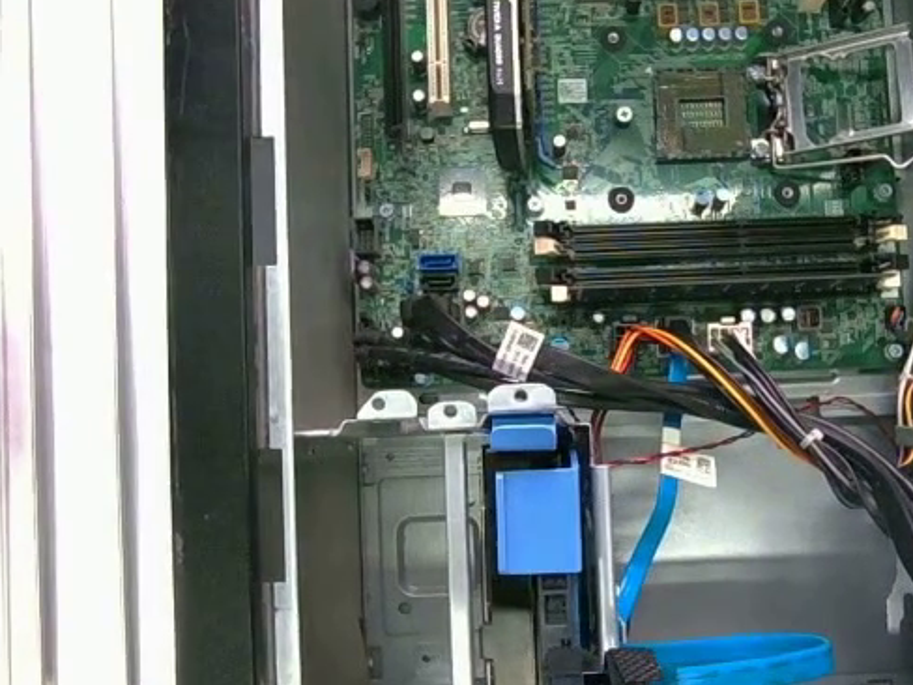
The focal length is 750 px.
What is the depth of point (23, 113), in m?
0.356
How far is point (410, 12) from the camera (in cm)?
33.3
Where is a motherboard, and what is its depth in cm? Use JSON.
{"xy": [582, 165], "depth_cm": 33.5}
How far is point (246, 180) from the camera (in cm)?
17.8
